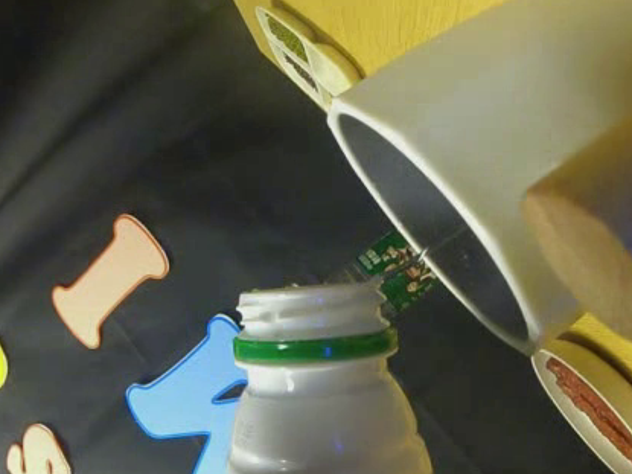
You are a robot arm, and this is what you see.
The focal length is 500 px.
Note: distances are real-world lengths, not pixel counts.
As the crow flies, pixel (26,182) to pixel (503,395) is 39 in.
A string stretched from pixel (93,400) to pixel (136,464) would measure 6 in.
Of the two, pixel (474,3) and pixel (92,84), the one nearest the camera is pixel (474,3).
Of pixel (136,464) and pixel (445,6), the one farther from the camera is pixel (136,464).
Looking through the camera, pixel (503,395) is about 26 in away.
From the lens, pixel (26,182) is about 35 in away.
